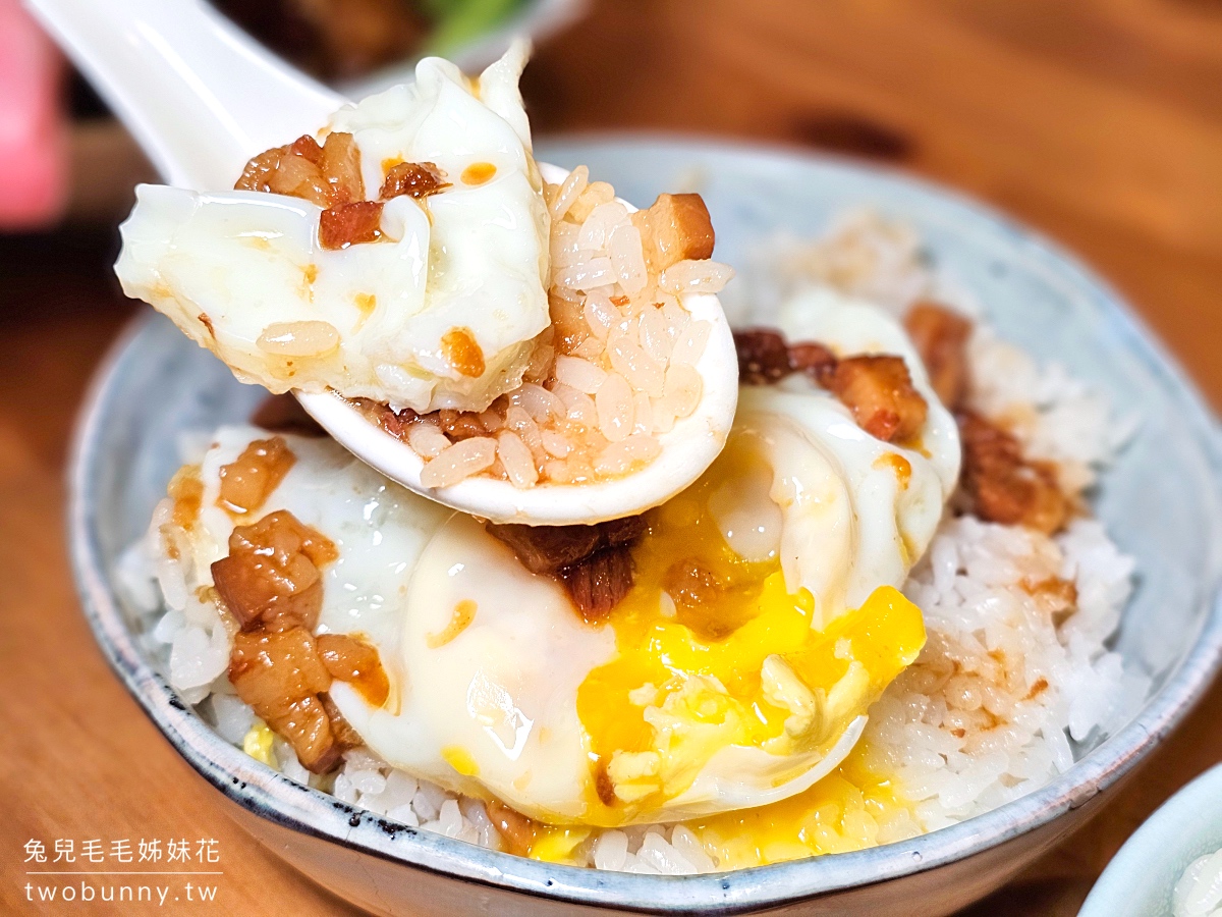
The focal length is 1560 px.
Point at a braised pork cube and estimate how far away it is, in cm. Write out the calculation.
Position in the image: (287, 691)
Opposite edges: (255, 634), (330, 768)
Apparent size = √((330 − 255)² + (768 − 634)²) = 154 px
True size ≈ 1.8 cm
Distance from the camera = focal length × true size ÷ apparent size = 1560 × 1.8 ÷ 154 = 18.2 cm
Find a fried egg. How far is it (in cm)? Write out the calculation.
Position in the image: (683, 636)
Opposite edges: (201, 569), (928, 544)
Apparent size = √((928 − 201)² + (569 − 544)²) = 727 px
True size ≈ 8.4 cm
Distance from the camera = focal length × true size ÷ apparent size = 1560 × 8.4 ÷ 727 = 18.0 cm
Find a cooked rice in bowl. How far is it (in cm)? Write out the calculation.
Position in the image: (918, 733)
Opposite edges: (228, 740), (1130, 571)
Apparent size = √((1130 − 228)² + (740 − 571)²) = 918 px
True size ≈ 11.4 cm
Distance from the camera = focal length × true size ÷ apparent size = 1560 × 11.4 ÷ 918 = 19.4 cm
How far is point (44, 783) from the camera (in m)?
0.205
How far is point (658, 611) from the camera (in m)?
0.181
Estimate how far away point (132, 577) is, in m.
0.208
